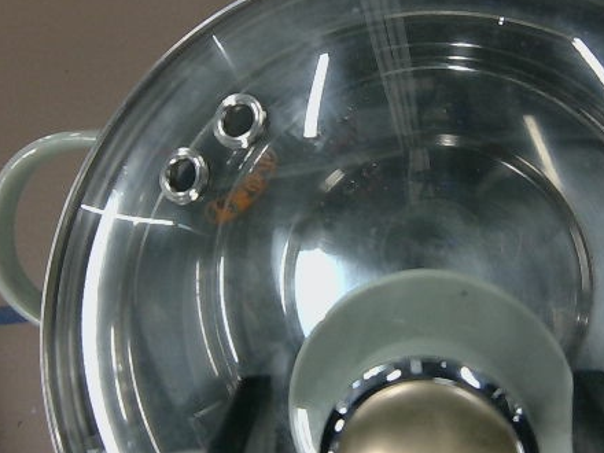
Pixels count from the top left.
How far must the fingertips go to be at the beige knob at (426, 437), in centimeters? Measured at the fingertips, my distance to the beige knob at (426, 437) is 2.6 centimeters.
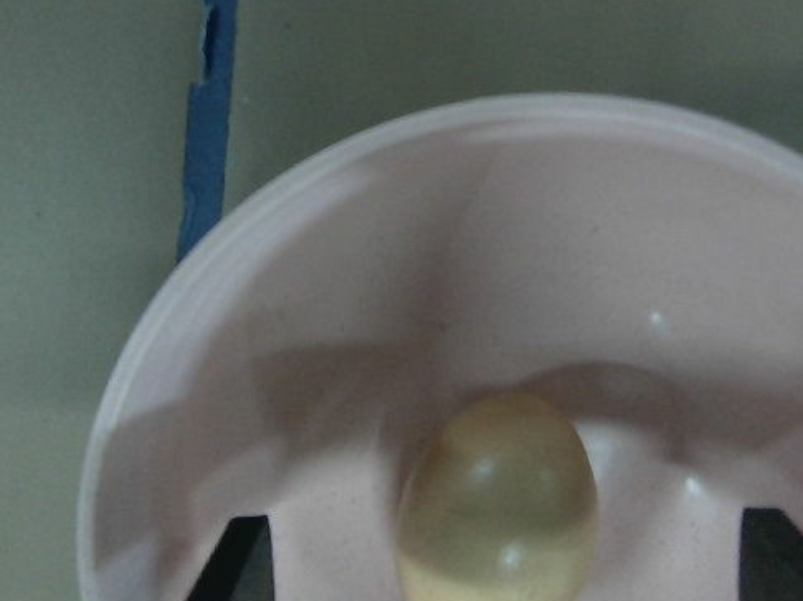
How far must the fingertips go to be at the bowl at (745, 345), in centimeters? Measured at the fingertips, my distance to the bowl at (745, 345) is 6.7 centimeters.
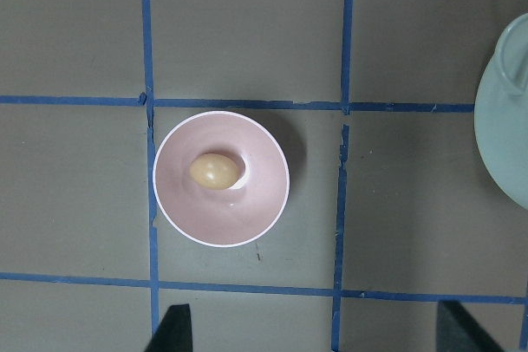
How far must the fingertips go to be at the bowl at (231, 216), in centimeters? Measured at the fingertips, my distance to the bowl at (231, 216) is 34.1 centimeters.
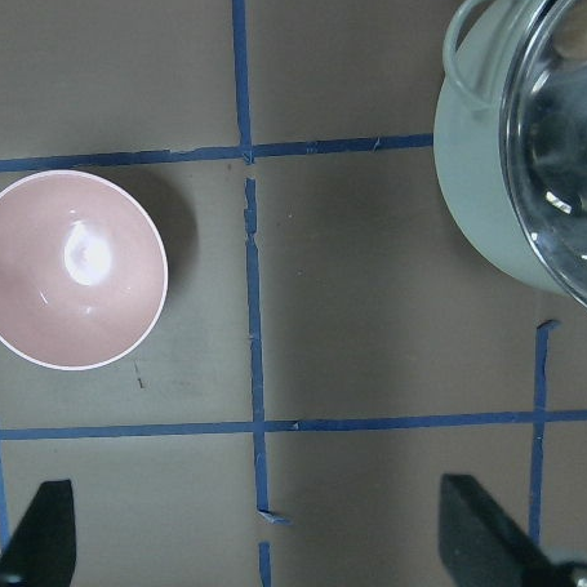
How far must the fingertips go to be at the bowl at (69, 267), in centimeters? Measured at the fingertips, my distance to the bowl at (69, 267) is 37.3 centimeters.
